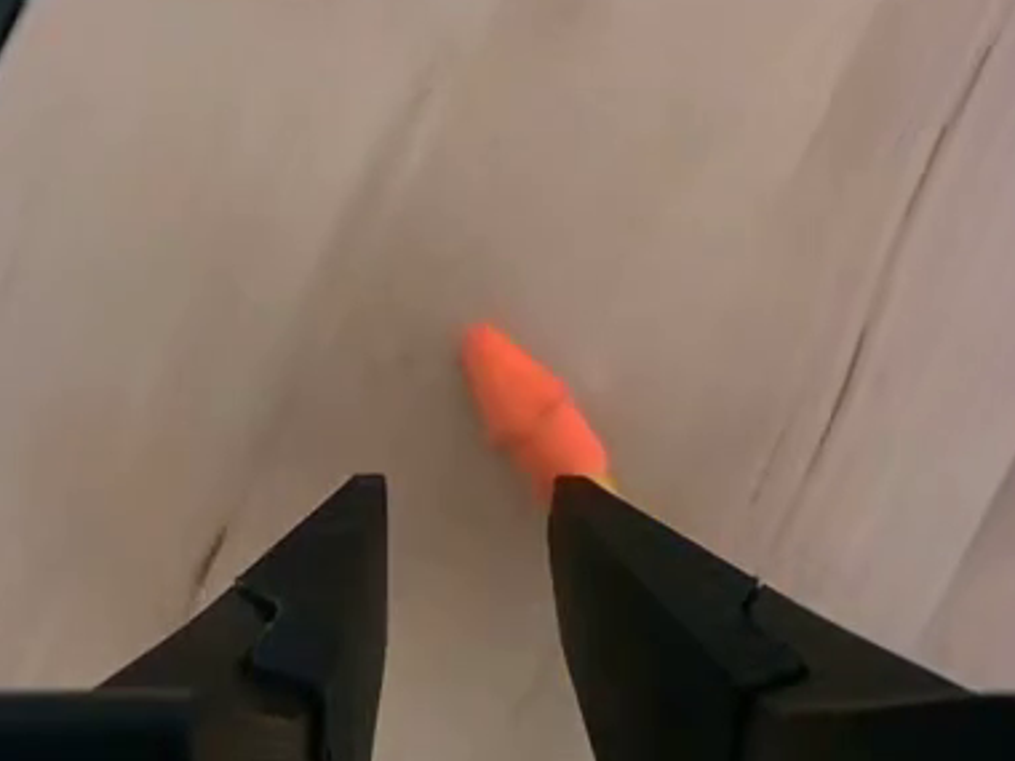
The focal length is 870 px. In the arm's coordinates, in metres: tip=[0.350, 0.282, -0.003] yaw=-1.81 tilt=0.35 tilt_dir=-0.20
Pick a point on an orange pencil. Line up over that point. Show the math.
Orange pencil: at (535, 409)
Where the gripper would land: (475, 498)
Error right in the picture ≈ 0.007 m
Error up in the picture ≈ 0.012 m
Picture right, in the arm's axes = (cos(yaw), sin(yaw)) = (cos(-1.81), sin(-1.81)) = (-0.237, -0.972)
Picture up, in the arm's axes = (-sin(yaw), cos(yaw)) = (0.972, -0.237)
Move = error right × picture right + error up × picture up = 0.007 × (-0.237, -0.972) + 0.012 × (0.972, -0.237) = (0.010, -0.010) m
Target = tip + move = (0.350, 0.282) + (0.010, -0.010) = (0.360, 0.272) m
Length of the move = √(0.010² + (-0.010)²) = 0.014 m
Lined up before the move (within 0.02 m)? 0.014 < 0.02, so yes
